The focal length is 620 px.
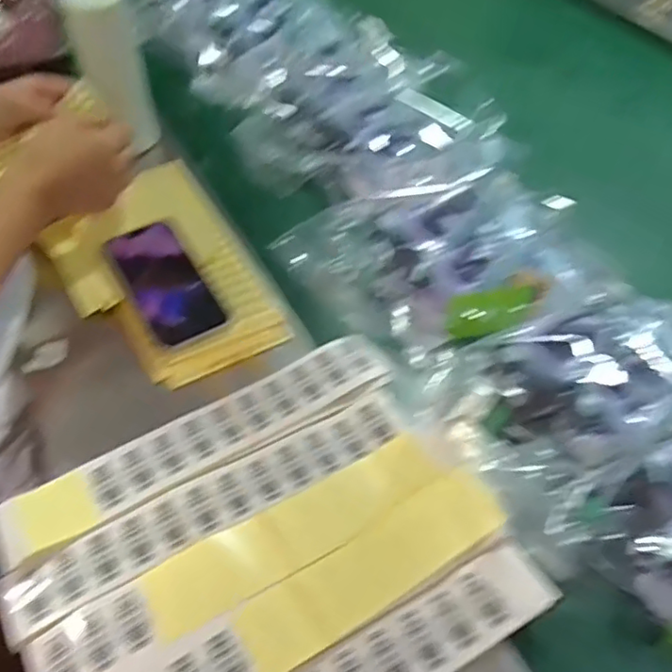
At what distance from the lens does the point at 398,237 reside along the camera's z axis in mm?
615

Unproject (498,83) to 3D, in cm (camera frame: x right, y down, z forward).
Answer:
(25.7, -39.9, 102.8)

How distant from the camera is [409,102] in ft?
2.44

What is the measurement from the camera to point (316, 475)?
18.73 inches

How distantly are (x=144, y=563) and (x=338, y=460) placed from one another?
162 millimetres

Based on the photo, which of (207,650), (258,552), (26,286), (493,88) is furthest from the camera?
(493,88)

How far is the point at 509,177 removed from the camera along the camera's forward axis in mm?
745

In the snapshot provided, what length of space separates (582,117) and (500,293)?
0.52 m

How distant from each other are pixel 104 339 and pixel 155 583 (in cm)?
35.5

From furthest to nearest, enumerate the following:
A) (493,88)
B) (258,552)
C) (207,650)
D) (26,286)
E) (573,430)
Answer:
1. (493,88)
2. (26,286)
3. (573,430)
4. (258,552)
5. (207,650)

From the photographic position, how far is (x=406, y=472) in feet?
1.50

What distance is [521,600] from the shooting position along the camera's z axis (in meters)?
0.41

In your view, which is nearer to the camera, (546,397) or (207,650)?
(207,650)

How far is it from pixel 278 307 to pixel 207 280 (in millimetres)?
77

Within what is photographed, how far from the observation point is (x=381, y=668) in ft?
1.27

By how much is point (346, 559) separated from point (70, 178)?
1.345 ft

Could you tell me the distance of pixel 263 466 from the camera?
0.48 metres

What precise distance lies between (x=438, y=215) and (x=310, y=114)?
0.24 m

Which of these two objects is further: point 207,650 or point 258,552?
point 258,552

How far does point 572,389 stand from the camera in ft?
1.63

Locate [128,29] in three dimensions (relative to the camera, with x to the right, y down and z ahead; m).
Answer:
(-0.225, -0.328, 0.686)

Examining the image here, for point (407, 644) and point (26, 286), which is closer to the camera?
point (407, 644)

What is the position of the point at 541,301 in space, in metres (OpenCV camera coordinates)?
(0.184, -0.029, 0.570)
